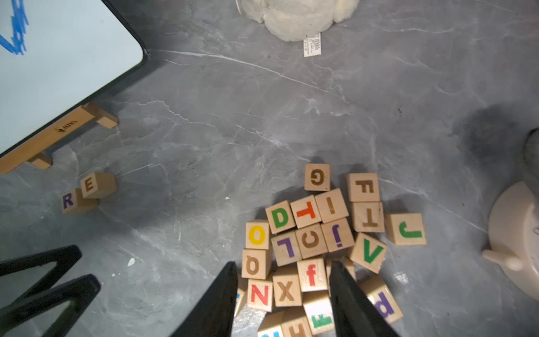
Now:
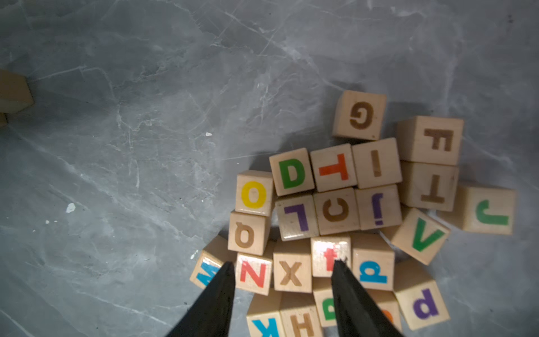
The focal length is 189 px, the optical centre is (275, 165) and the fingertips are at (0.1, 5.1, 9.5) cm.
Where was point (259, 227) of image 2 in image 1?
[262, 257]
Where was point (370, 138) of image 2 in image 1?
[325, 190]
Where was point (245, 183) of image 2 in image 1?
[251, 228]
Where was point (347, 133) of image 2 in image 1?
[311, 188]
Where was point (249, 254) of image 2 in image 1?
[257, 279]
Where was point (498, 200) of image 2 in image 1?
[410, 220]
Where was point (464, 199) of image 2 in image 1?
[390, 223]
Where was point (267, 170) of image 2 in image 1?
[265, 218]
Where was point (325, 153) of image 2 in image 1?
[299, 202]
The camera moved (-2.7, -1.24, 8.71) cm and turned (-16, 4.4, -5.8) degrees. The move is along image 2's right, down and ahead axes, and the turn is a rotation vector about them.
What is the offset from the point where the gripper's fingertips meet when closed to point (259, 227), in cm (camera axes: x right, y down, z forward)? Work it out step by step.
In image 1: (262, 257)
Lens distortion: small, but non-square pixels can throw off triangulation
Depth: about 14.8 cm
Right of the camera: about -1.2 cm
Down from the camera: about 4.5 cm
Offset = (right, down, depth) - fingertips = (-1.2, 4.5, 14.8) - (0.1, 5.1, 9.5) = (-1.3, -0.6, 5.3) cm
Between the fingers? no
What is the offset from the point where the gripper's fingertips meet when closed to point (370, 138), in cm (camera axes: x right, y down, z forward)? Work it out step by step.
In image 1: (325, 190)
Lens distortion: small
Without the rotation = (325, 190) rotated by (16, -4.4, 5.8) degrees = (310, 141)
Shift in x = 310 - 370 = -60 px
Pixels from centre = 310 - 275 = 35 px
Depth = (focal length * move right - pixels from centre * move ahead) / shift = (189 * (-2.7) - 35 * 8.71) / (-60) = (-510.3 - 304.85) / (-60) = -815.15 / (-60) = 13.6 cm
Right of the camera: about 6.9 cm
Down from the camera: about -1.8 cm
Offset = (right, down, depth) - fingertips = (6.9, -1.8, 13.6) - (0.1, 5.1, 9.5) = (6.8, -6.9, 4.1) cm
Between the fingers? no
